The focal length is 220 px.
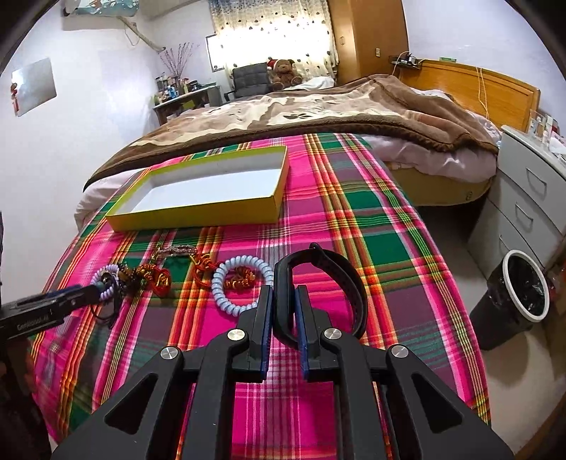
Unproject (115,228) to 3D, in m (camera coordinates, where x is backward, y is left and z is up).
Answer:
(-0.271, 0.262, 0.014)

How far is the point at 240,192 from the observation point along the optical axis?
28.8 centimetres

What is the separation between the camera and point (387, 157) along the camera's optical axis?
1.755 ft

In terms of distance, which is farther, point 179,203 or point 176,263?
point 179,203

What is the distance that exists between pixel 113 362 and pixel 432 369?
0.25 metres

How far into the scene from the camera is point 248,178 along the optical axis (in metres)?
0.32

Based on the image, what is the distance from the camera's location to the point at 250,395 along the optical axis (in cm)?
11.0

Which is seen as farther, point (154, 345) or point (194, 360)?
point (154, 345)

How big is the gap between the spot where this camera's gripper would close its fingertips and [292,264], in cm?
2.1

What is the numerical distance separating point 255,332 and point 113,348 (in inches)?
6.68

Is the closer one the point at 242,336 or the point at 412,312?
the point at 242,336

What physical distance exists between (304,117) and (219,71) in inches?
82.27

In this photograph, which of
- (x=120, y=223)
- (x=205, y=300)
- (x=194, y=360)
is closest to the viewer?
(x=194, y=360)

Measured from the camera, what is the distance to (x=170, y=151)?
0.59 metres

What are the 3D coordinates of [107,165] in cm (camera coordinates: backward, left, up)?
(-64.8, 71.4, 29.6)

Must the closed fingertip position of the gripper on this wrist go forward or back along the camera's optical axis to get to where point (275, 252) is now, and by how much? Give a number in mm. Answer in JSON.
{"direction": "forward", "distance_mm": 72}

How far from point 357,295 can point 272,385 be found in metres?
0.08

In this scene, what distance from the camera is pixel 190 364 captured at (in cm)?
6.1

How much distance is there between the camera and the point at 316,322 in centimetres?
8.2

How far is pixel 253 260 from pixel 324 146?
28.5 centimetres

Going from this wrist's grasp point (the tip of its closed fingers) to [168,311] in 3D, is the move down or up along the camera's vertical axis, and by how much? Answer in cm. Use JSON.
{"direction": "down", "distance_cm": 2.8}

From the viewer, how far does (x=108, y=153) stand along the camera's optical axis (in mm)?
1314

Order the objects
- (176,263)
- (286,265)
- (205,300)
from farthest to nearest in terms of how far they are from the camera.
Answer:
(176,263) → (205,300) → (286,265)

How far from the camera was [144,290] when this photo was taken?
0.611 ft

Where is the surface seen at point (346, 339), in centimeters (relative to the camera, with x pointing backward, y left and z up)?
(-7.0, -2.3, -3.6)

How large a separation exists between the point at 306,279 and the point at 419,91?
157.9 centimetres

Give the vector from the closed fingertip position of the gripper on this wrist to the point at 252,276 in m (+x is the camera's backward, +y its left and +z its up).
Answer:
(-0.048, 0.025, 0.004)
